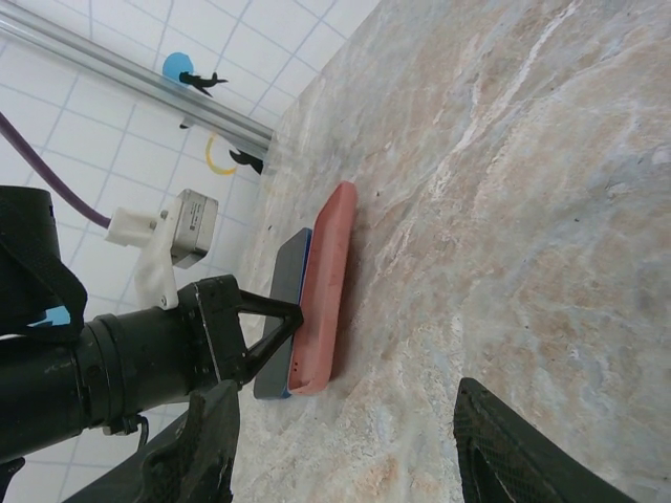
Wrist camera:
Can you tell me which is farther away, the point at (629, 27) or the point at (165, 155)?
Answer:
The point at (165, 155).
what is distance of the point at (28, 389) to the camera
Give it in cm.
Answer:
17.9 centimetres.
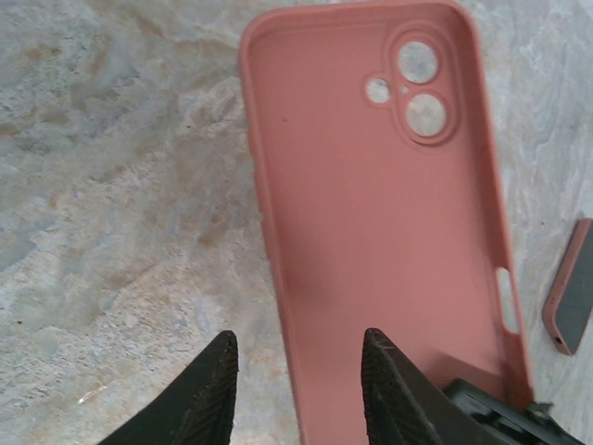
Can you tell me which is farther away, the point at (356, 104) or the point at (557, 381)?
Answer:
The point at (557, 381).
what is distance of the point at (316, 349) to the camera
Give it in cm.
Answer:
11.0 centimetres.
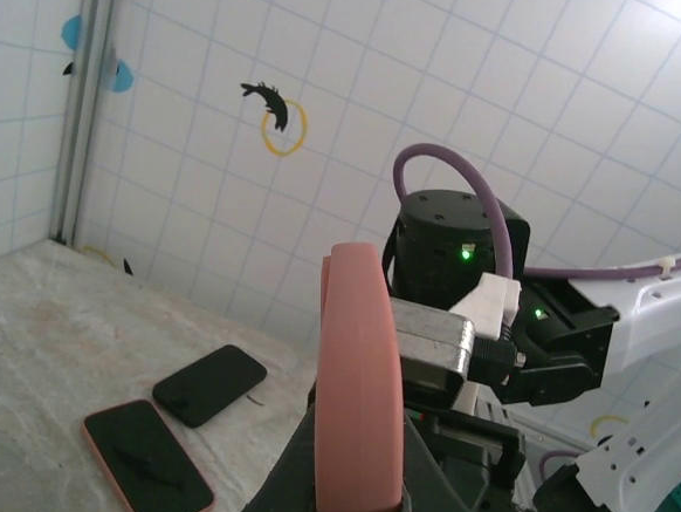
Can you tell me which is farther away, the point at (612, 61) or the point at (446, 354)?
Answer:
The point at (612, 61).
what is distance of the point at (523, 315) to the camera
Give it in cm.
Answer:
29.3 centimetres.
